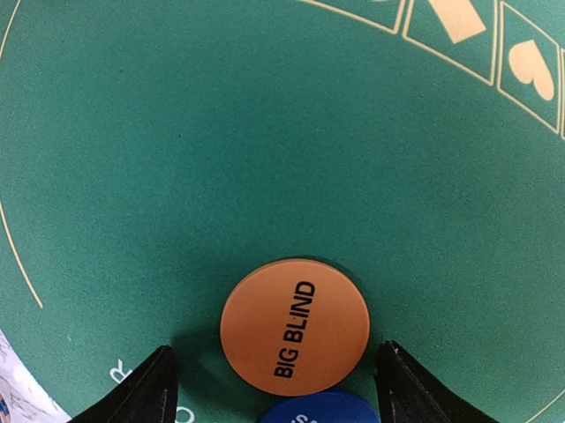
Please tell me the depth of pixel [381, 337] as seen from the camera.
9 centimeters
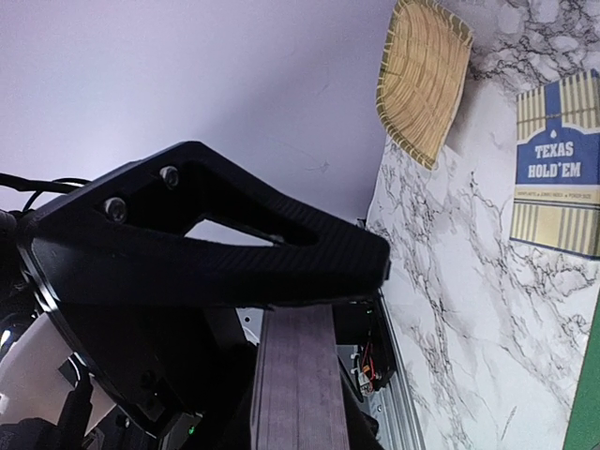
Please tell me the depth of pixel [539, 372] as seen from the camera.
14 centimeters
